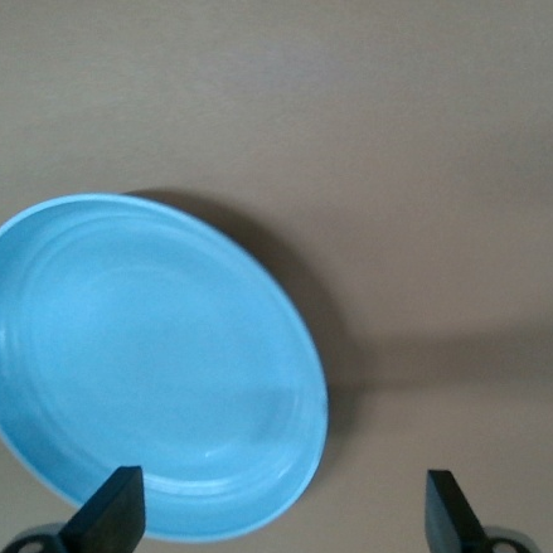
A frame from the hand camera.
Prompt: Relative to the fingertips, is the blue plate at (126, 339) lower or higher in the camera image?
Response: The blue plate at (126, 339) is higher in the camera image.

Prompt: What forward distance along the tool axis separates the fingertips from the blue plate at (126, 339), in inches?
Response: 4.0 inches along the approach axis.

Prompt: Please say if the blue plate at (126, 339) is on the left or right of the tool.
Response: Should be left.

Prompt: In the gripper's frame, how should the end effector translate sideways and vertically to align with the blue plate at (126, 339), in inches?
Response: It's 3.7 inches to the left and 1.2 inches up.

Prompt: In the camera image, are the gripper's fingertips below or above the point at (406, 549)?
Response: In the camera image, the gripper's fingertips are above the point at (406, 549).

